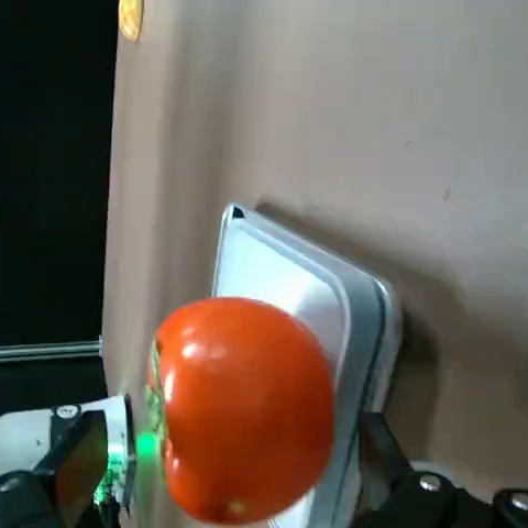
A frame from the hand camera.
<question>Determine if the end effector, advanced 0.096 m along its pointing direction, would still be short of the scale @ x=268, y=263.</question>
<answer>no</answer>
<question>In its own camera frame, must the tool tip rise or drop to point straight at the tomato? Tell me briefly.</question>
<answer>Should be up.</answer>
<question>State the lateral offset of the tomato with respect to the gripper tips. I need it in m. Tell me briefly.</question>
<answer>For the tomato: 0.004 m right.</answer>
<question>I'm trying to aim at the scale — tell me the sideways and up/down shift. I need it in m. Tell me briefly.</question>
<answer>Approximately 0.013 m right and 0.048 m up.</answer>
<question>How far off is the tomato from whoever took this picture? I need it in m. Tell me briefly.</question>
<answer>0.137 m or so.</answer>
